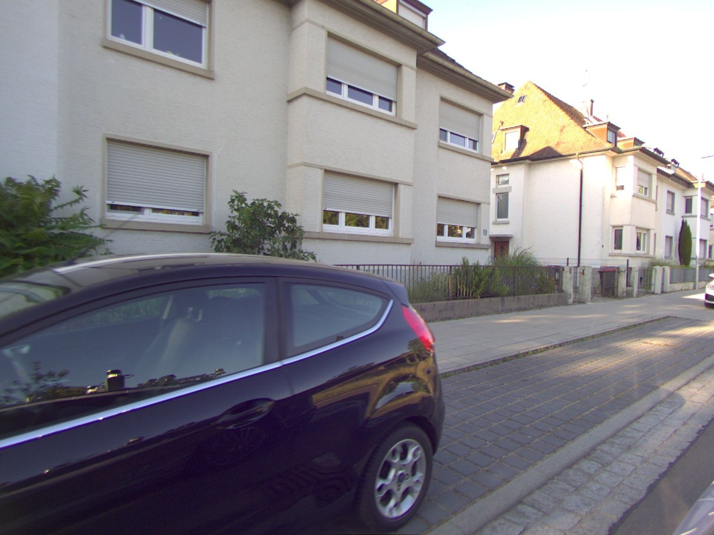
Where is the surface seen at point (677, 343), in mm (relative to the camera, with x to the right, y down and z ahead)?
(5782, 1314, 7828)

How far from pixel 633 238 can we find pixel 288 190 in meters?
20.1

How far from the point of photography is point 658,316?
11013 millimetres

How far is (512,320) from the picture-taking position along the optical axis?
9345mm

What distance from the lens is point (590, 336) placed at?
8.30 m

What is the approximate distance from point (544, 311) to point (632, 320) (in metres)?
1.95

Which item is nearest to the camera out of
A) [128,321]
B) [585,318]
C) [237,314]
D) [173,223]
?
[128,321]

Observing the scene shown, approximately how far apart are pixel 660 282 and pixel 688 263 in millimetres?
9376

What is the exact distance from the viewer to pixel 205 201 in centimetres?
917

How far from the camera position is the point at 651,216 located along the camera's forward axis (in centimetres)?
2423

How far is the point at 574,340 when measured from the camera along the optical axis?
7.82 metres

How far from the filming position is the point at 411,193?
1299 cm

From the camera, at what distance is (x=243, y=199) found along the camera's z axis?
8.54 metres

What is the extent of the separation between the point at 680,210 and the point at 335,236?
105ft

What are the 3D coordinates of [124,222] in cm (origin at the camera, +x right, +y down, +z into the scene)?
(-417, -78, 809)

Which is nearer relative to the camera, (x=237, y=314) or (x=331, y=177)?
(x=237, y=314)

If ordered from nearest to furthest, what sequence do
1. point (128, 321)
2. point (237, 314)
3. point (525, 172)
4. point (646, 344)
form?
point (128, 321), point (237, 314), point (646, 344), point (525, 172)

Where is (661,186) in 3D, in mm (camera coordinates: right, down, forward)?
(20045, -5138, 28476)

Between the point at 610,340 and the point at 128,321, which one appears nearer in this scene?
the point at 128,321

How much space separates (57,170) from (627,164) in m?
24.8

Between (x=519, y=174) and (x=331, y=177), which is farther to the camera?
(x=519, y=174)

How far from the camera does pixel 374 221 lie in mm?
11359

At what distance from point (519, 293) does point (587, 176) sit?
14.5 metres
